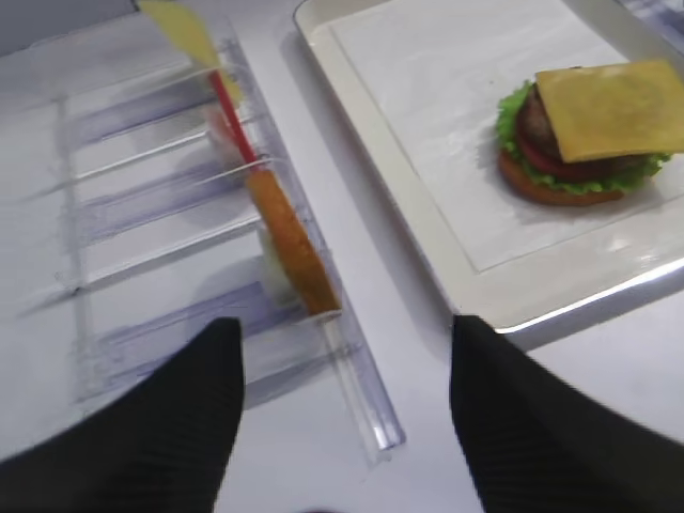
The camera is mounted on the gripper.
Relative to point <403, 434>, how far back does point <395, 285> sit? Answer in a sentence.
It's 5.2 centimetres deeper.
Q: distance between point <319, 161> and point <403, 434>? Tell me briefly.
~21.5 centimetres
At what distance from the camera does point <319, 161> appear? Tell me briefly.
Roughly 41.7 centimetres from the viewpoint.
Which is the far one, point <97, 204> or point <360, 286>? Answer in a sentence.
It would be point <97, 204>.
